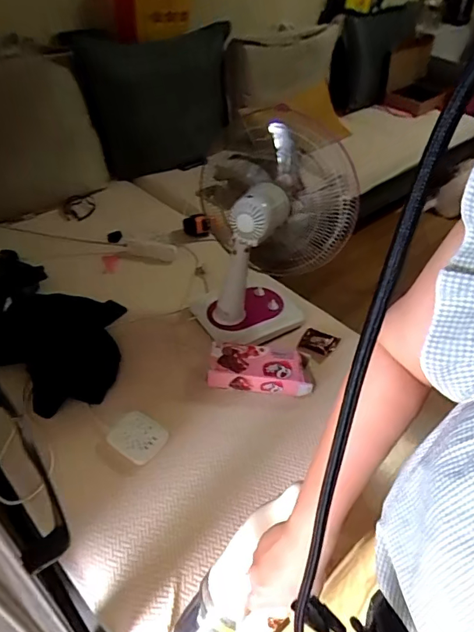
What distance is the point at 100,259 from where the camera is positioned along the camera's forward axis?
1.506 meters

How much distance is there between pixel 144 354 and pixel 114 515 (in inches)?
17.40

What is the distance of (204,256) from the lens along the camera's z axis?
1.547 meters

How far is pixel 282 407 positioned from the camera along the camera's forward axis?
1117 millimetres

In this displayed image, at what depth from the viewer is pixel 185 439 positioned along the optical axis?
1022 mm

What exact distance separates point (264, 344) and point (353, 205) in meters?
0.439

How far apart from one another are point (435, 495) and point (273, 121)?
90.9 centimetres

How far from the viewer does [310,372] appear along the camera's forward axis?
1.175 metres

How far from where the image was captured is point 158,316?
131.2 centimetres

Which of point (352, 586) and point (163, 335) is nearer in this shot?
point (352, 586)

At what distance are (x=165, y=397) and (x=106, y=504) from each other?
0.329 metres

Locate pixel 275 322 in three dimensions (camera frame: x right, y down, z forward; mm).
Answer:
(110, 18, 1294)

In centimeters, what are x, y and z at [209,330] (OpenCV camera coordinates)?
(-7.8, 4.3, 128.4)

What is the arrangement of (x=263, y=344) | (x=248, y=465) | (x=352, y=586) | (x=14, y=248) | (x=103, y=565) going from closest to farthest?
(x=352, y=586), (x=103, y=565), (x=248, y=465), (x=263, y=344), (x=14, y=248)

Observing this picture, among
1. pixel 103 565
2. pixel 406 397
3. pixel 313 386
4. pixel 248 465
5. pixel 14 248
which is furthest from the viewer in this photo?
pixel 14 248

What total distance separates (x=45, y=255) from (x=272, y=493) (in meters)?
1.044

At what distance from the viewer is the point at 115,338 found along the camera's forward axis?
121.9 cm

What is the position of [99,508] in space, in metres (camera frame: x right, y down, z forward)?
(-0.281, 0.392, 0.913)

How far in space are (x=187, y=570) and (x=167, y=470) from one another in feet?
0.657

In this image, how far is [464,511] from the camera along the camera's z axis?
290 mm

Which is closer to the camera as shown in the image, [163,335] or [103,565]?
[103,565]

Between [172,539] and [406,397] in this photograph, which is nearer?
[406,397]

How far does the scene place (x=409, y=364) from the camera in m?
0.444
